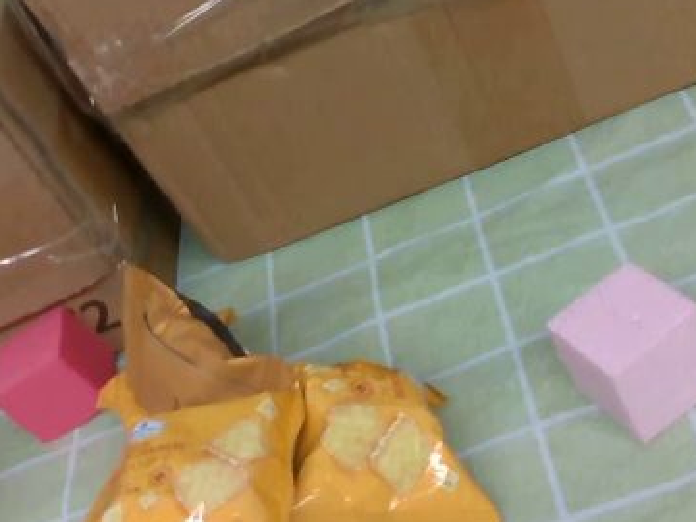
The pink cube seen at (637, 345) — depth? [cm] around 36.6 cm
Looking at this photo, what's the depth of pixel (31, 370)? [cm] around 49.4 cm
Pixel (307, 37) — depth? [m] around 0.468 m
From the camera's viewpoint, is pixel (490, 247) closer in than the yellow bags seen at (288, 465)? no
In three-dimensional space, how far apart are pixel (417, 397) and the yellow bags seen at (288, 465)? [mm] around 49 mm
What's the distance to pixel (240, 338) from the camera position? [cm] around 50.8 cm
